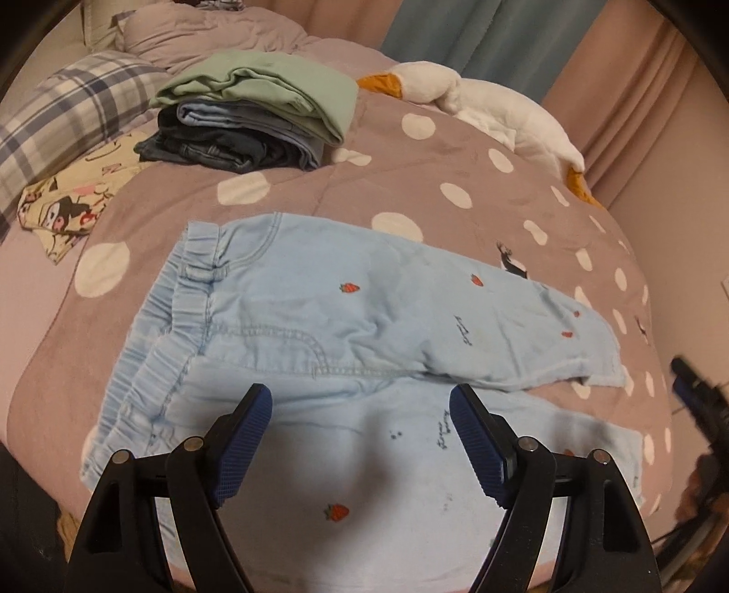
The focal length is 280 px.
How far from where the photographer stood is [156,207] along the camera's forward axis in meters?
0.23

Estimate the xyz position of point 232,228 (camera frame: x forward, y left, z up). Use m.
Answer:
(0.214, 0.113, 0.071)

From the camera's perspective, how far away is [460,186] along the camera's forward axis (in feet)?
1.54

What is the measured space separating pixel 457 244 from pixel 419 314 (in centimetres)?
19.8

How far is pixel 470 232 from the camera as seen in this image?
1.293 ft

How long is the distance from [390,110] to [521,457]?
0.58 m

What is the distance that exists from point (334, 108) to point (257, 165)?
0.404 feet

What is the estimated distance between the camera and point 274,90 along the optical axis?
0.23 meters

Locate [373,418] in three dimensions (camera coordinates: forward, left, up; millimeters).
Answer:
(197, -7, -79)

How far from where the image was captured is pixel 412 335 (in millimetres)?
208

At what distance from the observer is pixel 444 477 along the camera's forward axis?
188mm

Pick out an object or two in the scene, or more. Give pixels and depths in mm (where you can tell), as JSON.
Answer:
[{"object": "plaid pillow", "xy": [64, 114]}, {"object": "cartoon-print cloth", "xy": [78, 196]}, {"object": "white plush goose", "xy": [479, 105], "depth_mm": 592}]

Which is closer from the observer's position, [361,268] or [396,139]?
[361,268]

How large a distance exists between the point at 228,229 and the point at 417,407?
8.55 inches

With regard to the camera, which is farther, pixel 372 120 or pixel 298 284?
pixel 372 120

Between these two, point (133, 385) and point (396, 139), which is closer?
point (133, 385)

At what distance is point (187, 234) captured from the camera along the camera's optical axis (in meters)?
0.19

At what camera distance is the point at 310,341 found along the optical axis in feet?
0.65
